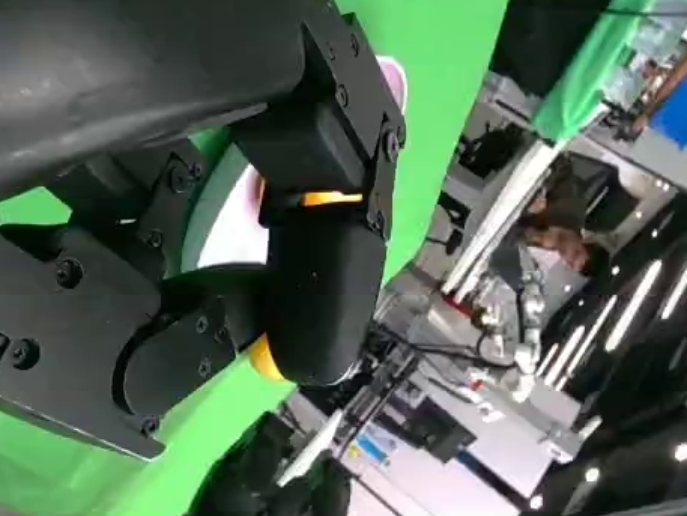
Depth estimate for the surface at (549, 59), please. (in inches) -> 37.3 inches
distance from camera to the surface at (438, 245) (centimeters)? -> 391.1 centimeters
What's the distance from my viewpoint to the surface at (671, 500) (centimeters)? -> 394.3 centimeters
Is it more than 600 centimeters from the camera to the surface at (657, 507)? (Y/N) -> N
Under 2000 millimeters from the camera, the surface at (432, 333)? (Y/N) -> N
